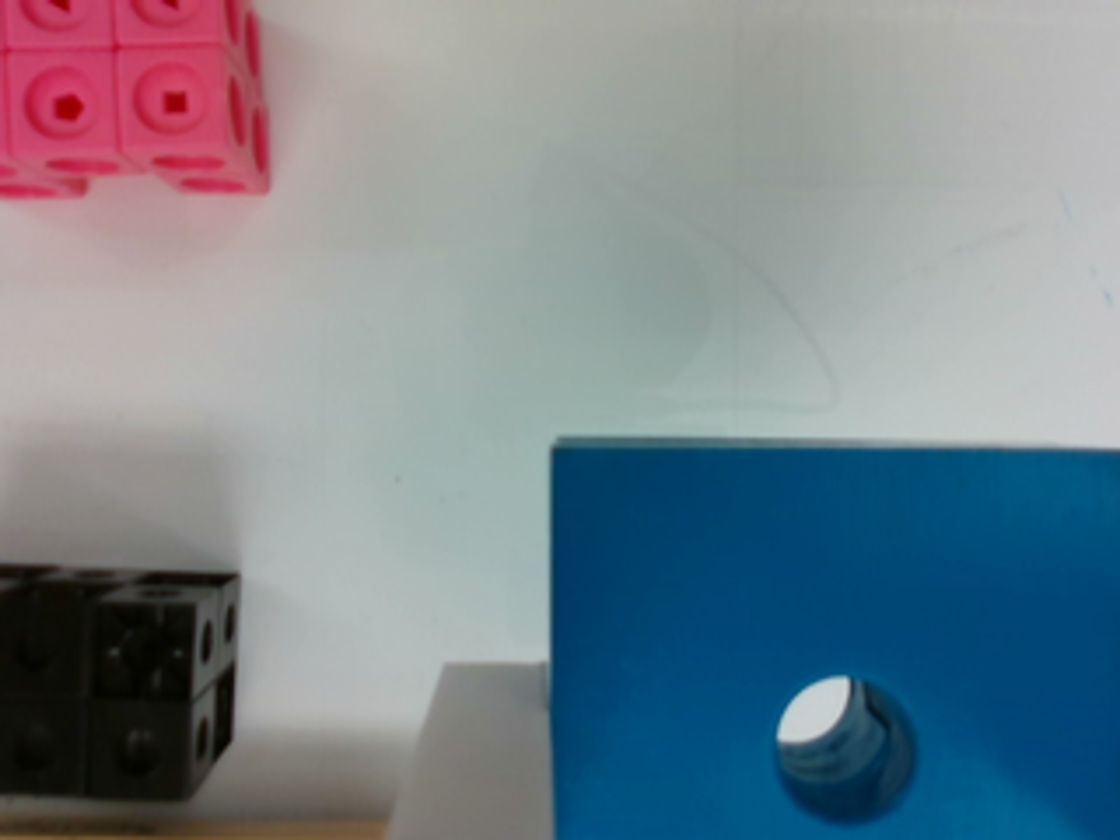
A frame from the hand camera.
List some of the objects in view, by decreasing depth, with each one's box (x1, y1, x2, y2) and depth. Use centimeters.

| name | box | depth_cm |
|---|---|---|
| black cube block | [214, 668, 238, 763] | 23.5 |
| black cube block | [0, 564, 56, 581] | 23.2 |
| black cube block | [144, 570, 242, 672] | 23.1 |
| pink cube block | [0, 175, 88, 200] | 22.6 |
| black cube block | [88, 686, 214, 802] | 20.7 |
| black cube block | [94, 584, 220, 700] | 20.7 |
| black cube block | [0, 570, 140, 696] | 20.5 |
| pink cube block | [7, 49, 136, 175] | 20.3 |
| black cube block | [0, 696, 88, 798] | 20.3 |
| pink cube block | [119, 46, 270, 192] | 20.3 |

